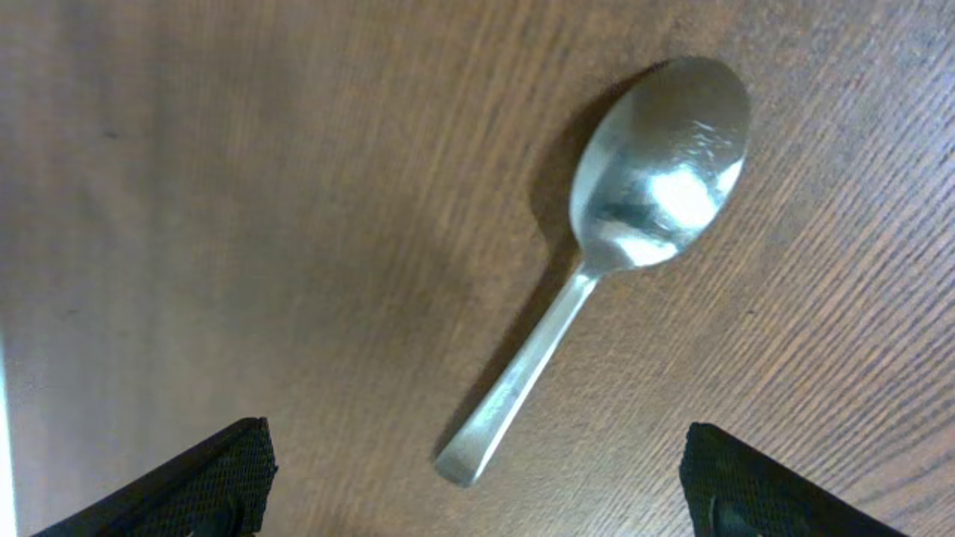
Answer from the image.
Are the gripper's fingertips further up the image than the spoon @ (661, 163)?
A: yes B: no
B
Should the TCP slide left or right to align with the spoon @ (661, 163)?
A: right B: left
A
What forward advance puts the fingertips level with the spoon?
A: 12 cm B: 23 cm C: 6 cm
C
